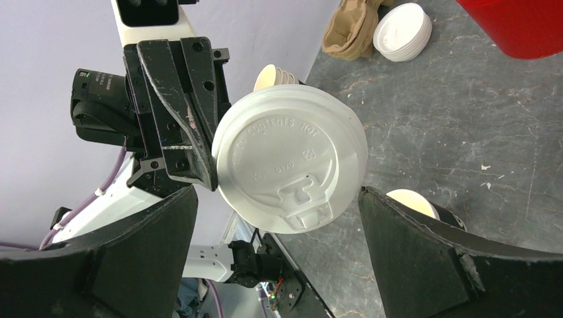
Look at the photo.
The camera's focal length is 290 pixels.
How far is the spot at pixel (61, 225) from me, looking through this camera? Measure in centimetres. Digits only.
40.3

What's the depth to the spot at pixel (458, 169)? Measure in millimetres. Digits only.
408

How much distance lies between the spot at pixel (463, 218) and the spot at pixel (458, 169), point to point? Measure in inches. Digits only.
2.7

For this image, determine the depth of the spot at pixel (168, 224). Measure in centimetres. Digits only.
11.1

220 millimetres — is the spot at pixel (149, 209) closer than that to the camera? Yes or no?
yes

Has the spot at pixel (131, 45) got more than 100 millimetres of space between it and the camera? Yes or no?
yes

